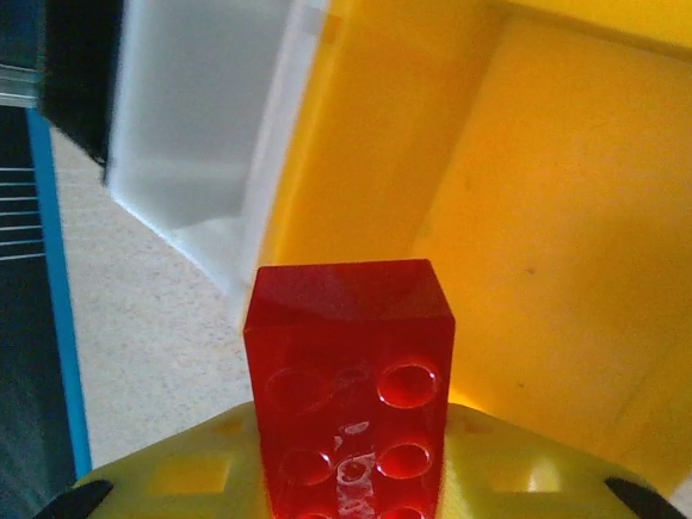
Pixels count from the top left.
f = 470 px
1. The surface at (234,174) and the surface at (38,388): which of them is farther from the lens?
surface at (38,388)
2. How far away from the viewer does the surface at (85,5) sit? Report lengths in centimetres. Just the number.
27.3
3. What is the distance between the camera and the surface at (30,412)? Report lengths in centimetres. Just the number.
61.2
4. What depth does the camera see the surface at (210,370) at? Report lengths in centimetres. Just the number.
34.5
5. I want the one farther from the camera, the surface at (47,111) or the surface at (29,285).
surface at (29,285)
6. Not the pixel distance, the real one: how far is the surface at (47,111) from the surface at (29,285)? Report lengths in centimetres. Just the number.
39.9
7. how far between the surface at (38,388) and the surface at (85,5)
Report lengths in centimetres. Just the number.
53.6
